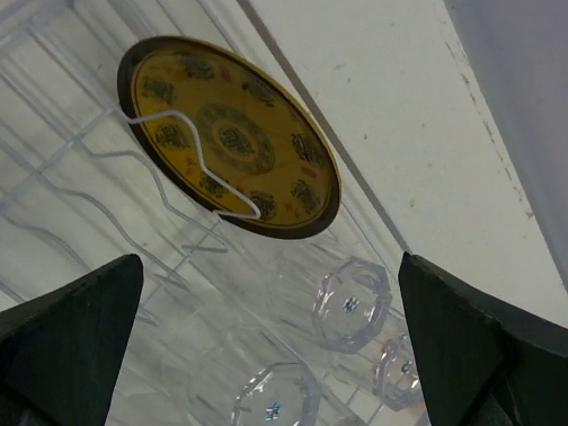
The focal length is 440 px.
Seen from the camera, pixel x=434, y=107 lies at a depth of 458 millimetres.
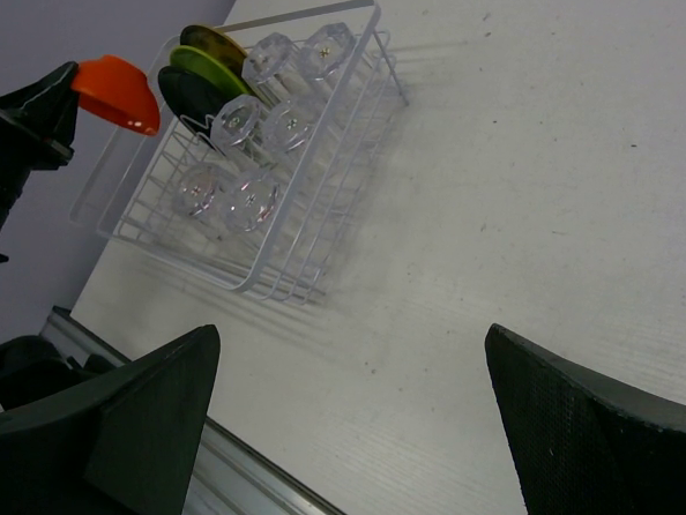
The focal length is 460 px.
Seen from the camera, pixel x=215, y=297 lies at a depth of 568 millimetres.
